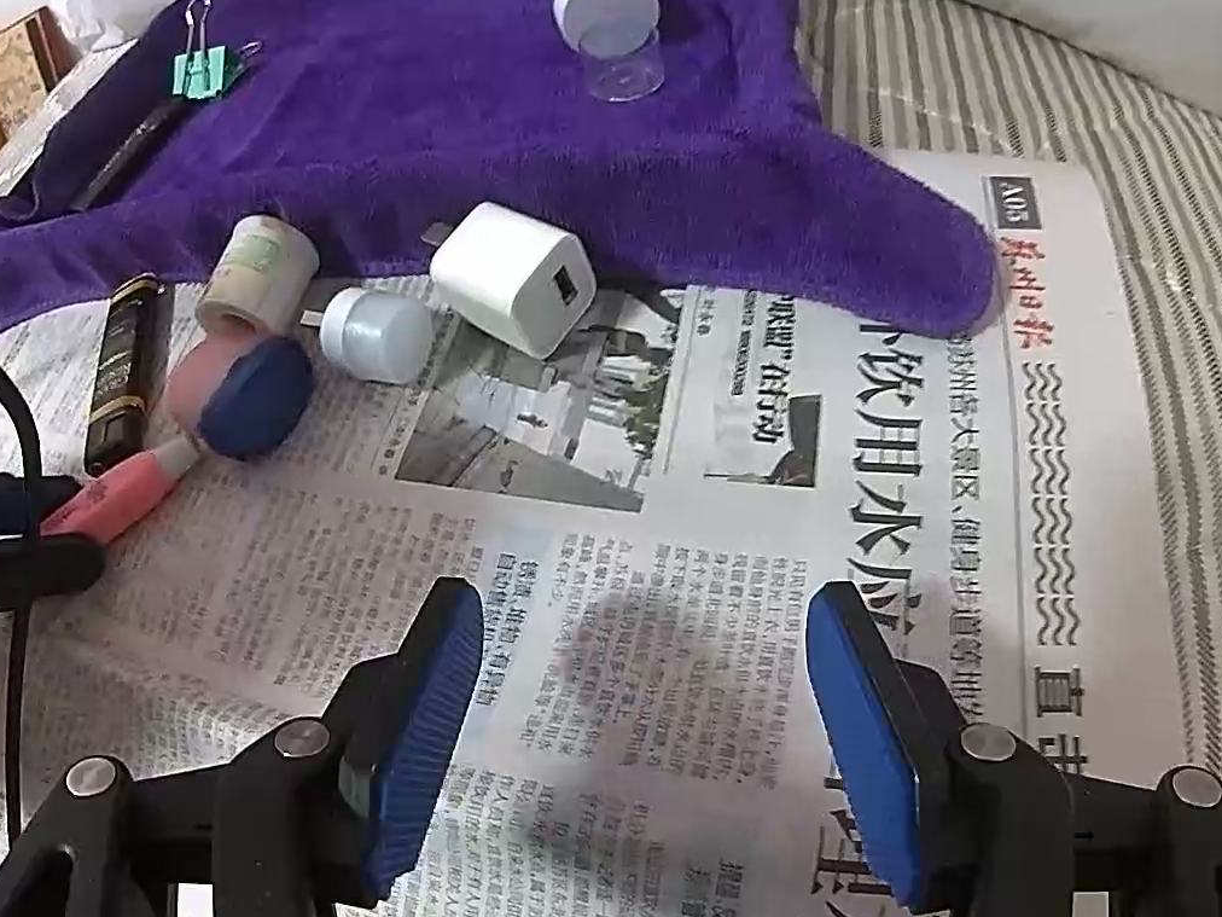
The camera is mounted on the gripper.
Operator: is the white charger plug thinner than 0.025 m across
Robot: No
Operator: Measure the straight-line distance from the white charger plug at column 512, row 274 to the purple towel at column 412, row 88.
Robot: 0.147 m
Operator: Could you figure out which of the purple towel at column 412, row 88 and the white charger plug is farther away?
Robot: The purple towel
